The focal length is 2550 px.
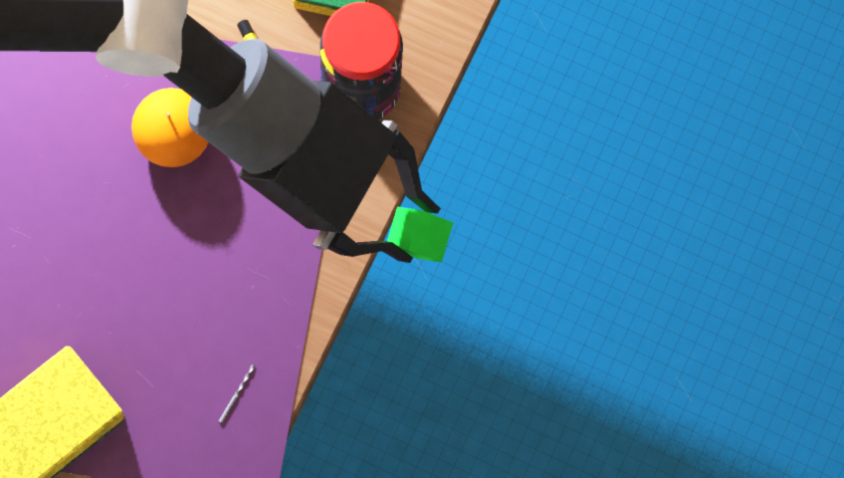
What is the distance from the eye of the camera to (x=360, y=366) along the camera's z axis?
9.276 ft

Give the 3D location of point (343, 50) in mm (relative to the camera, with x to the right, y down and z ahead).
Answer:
(-60, -145, 1959)

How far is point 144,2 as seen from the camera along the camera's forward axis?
5.137 ft

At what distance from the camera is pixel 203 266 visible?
204.4cm

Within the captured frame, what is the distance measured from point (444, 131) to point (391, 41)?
93.6 cm

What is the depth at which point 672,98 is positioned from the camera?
2.913m

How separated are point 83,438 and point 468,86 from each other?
3.408ft

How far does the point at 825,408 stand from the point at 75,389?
1110 mm

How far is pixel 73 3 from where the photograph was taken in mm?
1557

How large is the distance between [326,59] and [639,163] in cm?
97.4

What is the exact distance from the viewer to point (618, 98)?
9.551 feet

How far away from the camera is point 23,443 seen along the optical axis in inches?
77.73

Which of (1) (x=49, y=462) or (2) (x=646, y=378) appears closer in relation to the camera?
(1) (x=49, y=462)

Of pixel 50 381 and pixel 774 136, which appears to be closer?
pixel 50 381

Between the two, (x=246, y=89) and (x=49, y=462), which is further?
(x=49, y=462)

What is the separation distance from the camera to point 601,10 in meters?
2.936

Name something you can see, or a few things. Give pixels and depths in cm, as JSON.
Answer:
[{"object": "jar", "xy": [363, 56], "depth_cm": 195.8}]

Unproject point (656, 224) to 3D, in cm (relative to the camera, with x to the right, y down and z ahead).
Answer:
(26.4, -1.6, 287.6)
